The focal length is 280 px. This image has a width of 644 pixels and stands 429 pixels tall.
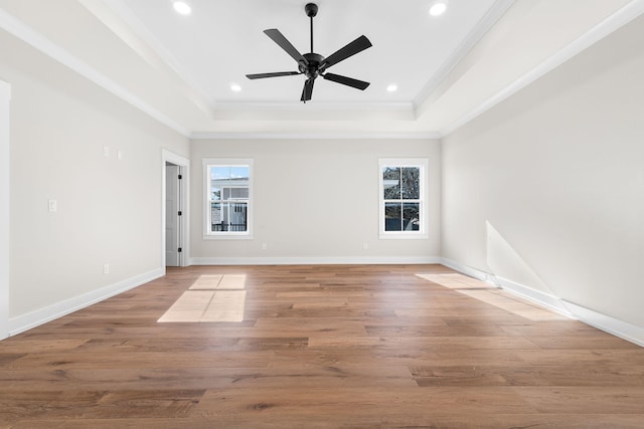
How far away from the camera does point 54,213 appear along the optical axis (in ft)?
9.19

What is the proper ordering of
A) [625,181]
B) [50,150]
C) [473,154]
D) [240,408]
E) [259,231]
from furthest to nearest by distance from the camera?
[259,231] → [473,154] → [50,150] → [625,181] → [240,408]

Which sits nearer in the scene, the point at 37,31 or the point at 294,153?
the point at 37,31

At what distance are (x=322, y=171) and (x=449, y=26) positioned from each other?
11.2ft

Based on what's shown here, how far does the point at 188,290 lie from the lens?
3.86m

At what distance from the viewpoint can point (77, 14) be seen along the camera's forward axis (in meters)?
2.36

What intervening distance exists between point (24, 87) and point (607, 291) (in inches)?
216

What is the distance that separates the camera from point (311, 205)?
232 inches

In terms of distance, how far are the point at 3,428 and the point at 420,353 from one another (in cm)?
235

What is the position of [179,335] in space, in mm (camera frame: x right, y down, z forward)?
(-1213, 1029, 2404)

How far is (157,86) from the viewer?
12.2 feet

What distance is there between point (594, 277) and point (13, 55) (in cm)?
552

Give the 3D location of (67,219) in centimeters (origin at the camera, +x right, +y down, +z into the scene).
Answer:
(-266, 5, 295)

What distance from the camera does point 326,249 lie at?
5906mm

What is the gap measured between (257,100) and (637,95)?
457cm

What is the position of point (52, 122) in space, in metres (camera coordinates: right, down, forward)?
(-2.66, -0.91, 2.79)

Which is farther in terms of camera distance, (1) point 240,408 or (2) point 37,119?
(2) point 37,119

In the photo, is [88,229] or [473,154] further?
[473,154]

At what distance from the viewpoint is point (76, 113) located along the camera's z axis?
10.1ft

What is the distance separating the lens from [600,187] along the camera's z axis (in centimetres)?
253

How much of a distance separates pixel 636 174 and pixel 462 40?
2.09 metres

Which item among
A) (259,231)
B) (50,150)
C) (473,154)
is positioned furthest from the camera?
(259,231)

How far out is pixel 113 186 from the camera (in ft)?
12.0
